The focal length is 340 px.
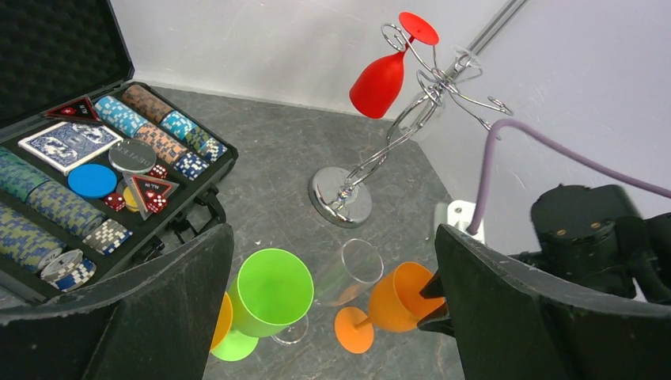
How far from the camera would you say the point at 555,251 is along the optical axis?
26.6cm

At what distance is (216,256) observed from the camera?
126 millimetres

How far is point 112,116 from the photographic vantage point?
0.488 m

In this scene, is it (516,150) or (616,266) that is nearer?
(616,266)

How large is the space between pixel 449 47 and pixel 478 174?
353 millimetres

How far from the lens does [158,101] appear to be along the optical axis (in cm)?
54.1

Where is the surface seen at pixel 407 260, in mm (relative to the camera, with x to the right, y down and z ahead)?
(139, 146, 719)

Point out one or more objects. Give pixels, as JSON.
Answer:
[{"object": "green glass", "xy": [273, 289]}, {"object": "red wine glass", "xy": [378, 84]}, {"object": "clear glass", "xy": [360, 265]}]

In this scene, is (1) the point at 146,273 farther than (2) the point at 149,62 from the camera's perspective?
No

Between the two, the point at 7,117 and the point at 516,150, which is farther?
the point at 516,150

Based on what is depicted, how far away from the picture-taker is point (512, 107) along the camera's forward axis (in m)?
0.868

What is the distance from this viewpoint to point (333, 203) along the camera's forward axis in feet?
2.230

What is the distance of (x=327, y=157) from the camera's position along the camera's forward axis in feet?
2.568

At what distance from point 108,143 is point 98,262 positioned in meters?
0.173

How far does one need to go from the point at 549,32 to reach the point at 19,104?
3.297ft

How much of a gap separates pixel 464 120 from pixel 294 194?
57.5cm

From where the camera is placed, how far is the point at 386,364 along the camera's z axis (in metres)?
0.549

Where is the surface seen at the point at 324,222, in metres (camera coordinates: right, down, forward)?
(-0.032, 0.061, 0.662)
